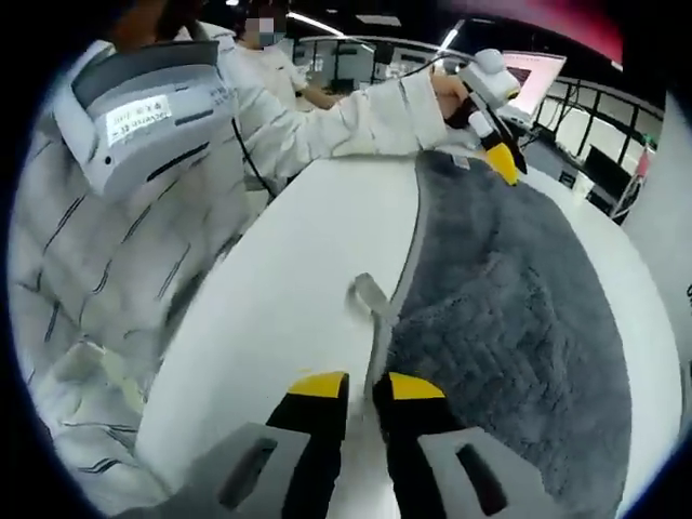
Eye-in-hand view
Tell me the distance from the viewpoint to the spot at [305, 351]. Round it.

Looks like 5 in.

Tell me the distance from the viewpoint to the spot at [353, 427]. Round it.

Looks like 4 in.

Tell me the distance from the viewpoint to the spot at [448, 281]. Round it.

Looks like 7 in.

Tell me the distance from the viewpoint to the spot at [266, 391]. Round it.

Looks like 5 in.

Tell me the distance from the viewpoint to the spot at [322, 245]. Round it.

Looks like 8 in.

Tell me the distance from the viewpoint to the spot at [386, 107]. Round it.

Looks like 11 in.

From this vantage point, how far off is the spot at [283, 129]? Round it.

Its depth is about 12 in.

